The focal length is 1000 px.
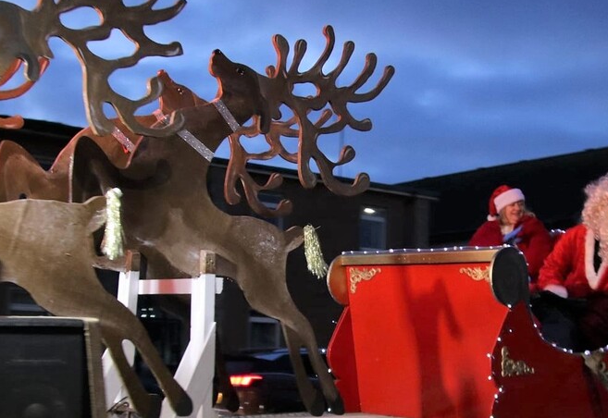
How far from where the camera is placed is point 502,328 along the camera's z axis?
5.37m

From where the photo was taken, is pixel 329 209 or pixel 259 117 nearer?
pixel 259 117

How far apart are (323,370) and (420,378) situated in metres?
1.00

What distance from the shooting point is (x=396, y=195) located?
971 inches

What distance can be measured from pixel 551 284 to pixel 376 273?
123 centimetres

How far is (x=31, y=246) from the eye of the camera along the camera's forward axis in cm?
406

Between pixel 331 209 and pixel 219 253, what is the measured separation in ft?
60.4

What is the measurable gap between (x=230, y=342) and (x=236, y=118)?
1617cm

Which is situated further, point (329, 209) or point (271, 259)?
point (329, 209)

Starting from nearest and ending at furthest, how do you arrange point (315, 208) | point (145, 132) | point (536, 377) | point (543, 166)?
point (145, 132) < point (536, 377) < point (315, 208) < point (543, 166)

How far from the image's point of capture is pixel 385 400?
630 cm

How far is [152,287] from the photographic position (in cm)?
524

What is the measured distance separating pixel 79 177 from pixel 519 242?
135 inches

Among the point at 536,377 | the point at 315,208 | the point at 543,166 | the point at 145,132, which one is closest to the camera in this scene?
the point at 145,132

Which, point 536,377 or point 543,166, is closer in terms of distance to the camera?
point 536,377

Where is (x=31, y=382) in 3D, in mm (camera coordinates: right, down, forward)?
(-907, 579, 3358)

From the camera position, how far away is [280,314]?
5171 millimetres

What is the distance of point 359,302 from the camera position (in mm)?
6406

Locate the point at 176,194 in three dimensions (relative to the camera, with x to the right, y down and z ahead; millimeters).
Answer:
(-638, -71, 5052)

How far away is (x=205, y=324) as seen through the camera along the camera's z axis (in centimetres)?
466

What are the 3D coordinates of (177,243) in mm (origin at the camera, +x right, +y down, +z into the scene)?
(-625, 172, 4975)

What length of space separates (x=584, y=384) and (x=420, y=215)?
62.9 feet

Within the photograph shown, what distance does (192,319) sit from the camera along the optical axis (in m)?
4.66
